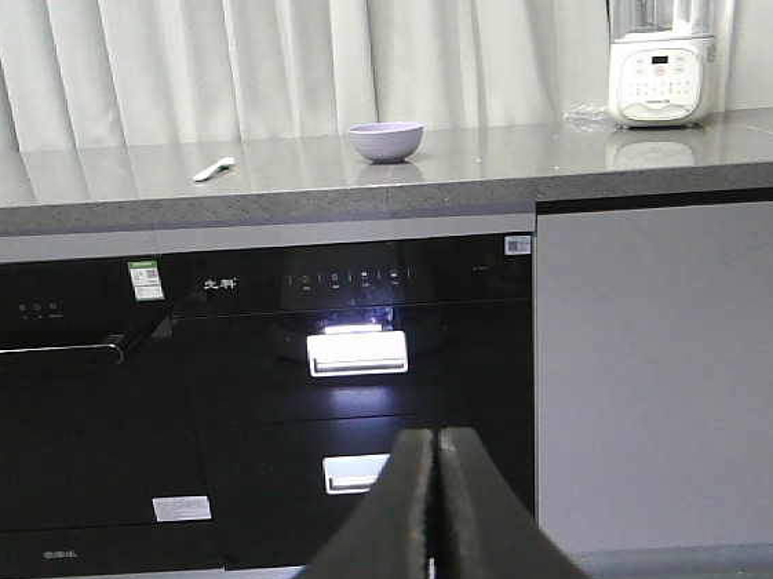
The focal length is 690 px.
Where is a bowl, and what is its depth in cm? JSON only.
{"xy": [385, 141], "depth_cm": 115.7}
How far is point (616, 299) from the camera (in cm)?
110.9
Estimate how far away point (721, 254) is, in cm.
107.7
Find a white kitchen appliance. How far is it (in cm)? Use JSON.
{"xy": [663, 48], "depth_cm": 131.2}
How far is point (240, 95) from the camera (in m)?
1.593
